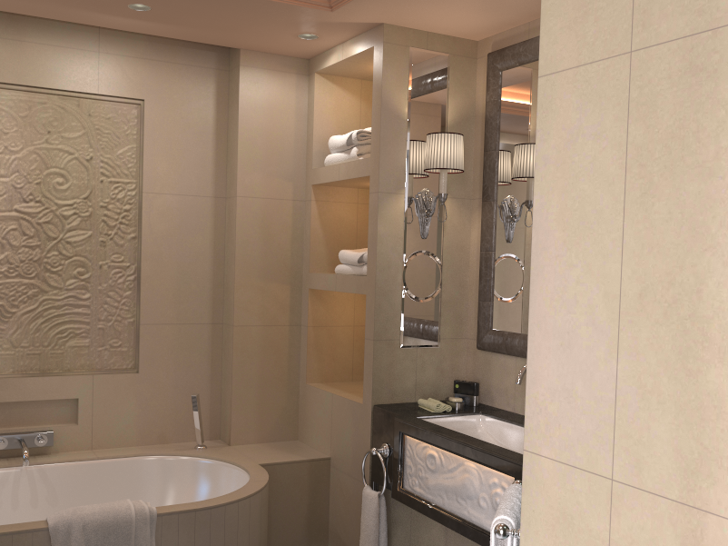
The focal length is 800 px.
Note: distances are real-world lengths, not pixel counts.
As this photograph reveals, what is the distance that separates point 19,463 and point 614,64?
3198 mm

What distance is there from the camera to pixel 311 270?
4093 mm

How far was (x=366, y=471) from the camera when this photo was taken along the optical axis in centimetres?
353

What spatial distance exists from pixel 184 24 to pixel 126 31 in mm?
438

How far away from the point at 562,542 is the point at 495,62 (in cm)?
263

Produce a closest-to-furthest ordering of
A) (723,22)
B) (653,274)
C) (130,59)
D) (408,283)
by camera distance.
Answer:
1. (723,22)
2. (653,274)
3. (408,283)
4. (130,59)

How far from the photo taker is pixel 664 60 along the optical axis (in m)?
1.14

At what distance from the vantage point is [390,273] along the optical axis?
352 centimetres

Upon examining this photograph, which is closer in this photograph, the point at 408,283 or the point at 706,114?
the point at 706,114

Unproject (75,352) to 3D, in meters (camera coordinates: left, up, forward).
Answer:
(1.37, -0.38, 3.79)

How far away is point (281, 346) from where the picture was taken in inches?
162

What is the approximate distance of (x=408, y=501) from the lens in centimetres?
313

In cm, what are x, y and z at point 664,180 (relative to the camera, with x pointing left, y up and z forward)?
(-42, 13, 114)

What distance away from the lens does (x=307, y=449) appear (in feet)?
13.0

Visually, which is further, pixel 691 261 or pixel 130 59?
pixel 130 59

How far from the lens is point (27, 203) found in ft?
12.1

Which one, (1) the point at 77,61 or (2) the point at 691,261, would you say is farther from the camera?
(1) the point at 77,61

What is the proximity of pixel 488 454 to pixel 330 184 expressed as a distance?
5.92ft

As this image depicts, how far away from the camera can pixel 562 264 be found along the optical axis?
4.30 ft

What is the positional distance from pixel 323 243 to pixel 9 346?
157cm

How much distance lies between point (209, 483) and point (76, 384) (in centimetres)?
78

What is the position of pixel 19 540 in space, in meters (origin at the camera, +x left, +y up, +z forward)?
(1.16, -0.90, 2.68)

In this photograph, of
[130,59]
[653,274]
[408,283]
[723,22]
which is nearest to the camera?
[723,22]
